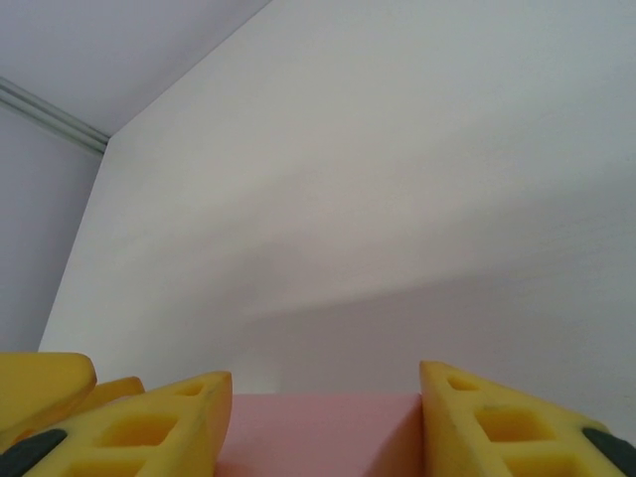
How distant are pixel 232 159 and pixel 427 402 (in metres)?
0.35

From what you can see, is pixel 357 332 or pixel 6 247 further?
pixel 6 247

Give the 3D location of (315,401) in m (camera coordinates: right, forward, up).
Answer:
(-0.001, 0.102, -0.043)

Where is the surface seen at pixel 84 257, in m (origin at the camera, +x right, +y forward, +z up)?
(-0.345, 0.565, -0.029)

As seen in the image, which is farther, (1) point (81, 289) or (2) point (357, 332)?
(1) point (81, 289)

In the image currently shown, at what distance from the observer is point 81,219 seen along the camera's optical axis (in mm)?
695

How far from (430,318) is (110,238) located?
1.560 feet

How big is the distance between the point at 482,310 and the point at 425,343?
0.03 metres

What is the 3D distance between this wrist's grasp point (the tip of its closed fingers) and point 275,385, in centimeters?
16.9

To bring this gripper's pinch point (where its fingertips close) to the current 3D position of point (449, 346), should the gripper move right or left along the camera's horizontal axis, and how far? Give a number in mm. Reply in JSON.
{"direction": "right", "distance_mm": 62}

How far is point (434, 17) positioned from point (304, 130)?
0.13 metres

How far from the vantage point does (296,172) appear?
1.042 feet

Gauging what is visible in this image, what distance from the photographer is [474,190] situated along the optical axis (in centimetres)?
21.1

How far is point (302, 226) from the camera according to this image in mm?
289

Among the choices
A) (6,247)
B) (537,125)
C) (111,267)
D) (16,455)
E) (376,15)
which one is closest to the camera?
(16,455)

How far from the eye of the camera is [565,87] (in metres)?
0.20

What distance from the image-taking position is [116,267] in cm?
47.8

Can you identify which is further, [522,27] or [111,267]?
[111,267]

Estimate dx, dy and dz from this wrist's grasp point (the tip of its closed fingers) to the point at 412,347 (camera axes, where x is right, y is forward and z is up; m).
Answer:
(0.047, 0.107, -0.021)

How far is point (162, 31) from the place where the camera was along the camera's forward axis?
55.0 centimetres

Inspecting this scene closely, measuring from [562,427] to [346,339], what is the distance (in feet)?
0.55

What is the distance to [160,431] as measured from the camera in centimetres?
7.0

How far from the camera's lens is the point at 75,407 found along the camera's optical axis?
0.15m

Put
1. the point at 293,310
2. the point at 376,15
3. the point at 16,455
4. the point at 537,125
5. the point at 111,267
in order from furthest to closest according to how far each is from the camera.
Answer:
the point at 111,267 > the point at 376,15 > the point at 293,310 > the point at 537,125 > the point at 16,455

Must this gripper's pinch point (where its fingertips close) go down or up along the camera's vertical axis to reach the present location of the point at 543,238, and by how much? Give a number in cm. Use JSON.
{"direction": "up", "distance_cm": 3.5}

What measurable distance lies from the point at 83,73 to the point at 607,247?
732mm

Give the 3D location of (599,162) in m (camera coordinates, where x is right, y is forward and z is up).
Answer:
(0.128, 0.176, 0.035)
